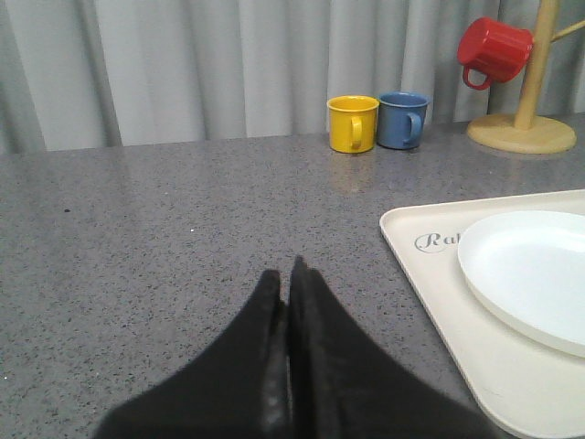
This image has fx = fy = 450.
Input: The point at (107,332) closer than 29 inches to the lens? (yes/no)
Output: Yes
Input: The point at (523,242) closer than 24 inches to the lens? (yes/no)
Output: Yes
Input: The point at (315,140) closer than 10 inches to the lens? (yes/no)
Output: No
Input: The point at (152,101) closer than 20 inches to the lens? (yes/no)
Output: No
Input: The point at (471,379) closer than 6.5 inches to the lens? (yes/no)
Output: No
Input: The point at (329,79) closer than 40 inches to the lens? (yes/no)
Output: Yes
